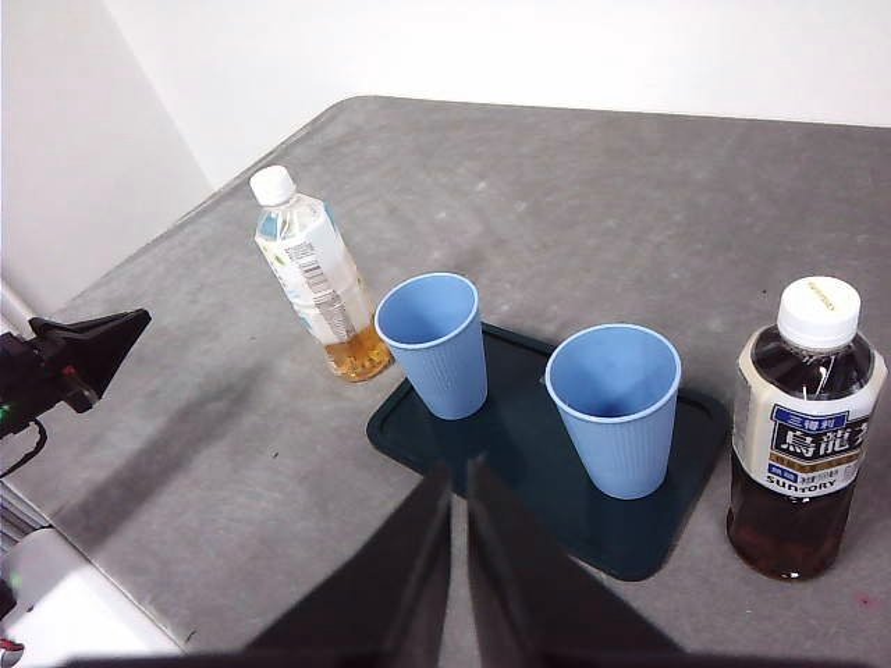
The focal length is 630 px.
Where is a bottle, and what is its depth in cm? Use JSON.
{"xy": [298, 240], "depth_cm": 48.3}
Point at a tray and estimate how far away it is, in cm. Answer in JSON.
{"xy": [627, 539], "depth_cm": 42.5}
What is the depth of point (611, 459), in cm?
40.6
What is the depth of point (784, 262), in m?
0.570
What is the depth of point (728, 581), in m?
0.397
